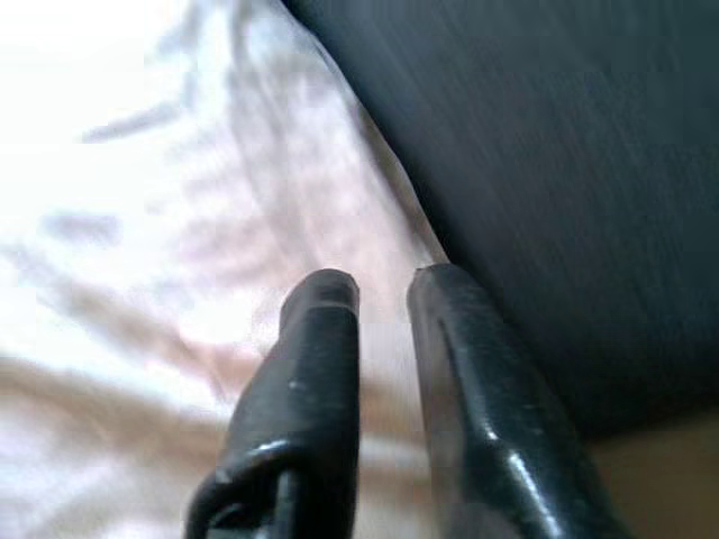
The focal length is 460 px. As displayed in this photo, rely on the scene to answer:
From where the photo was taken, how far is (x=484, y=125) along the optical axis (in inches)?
7.24

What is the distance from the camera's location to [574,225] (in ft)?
0.526

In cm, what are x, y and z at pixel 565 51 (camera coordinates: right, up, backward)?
(6.5, 6.6, -13.8)

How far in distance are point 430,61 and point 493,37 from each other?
0.043 meters

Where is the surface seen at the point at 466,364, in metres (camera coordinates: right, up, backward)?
(0.016, -0.014, -0.063)

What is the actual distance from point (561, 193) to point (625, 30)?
5.6 centimetres

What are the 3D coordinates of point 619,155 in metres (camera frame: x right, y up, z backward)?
(0.080, 0.033, -0.135)

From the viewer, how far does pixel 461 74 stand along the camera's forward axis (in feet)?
0.607

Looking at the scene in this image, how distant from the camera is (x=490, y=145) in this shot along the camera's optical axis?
0.186 m

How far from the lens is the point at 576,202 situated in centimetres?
15.6

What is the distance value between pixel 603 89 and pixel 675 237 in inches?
1.93

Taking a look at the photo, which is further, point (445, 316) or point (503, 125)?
point (503, 125)

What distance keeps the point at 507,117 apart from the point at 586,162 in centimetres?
3.8

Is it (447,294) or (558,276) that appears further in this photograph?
(558,276)

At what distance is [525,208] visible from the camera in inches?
7.10

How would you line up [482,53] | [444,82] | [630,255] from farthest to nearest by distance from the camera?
[444,82] → [482,53] → [630,255]

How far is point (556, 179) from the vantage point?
0.160 m

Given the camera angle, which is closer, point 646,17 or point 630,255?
point 646,17

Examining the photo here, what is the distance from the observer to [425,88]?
0.697 feet

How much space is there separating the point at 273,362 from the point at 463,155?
0.542 feet

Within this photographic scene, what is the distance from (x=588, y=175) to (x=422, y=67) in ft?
0.321

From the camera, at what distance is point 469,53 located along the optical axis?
0.579 feet

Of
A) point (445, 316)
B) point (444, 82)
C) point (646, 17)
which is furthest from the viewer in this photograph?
point (444, 82)
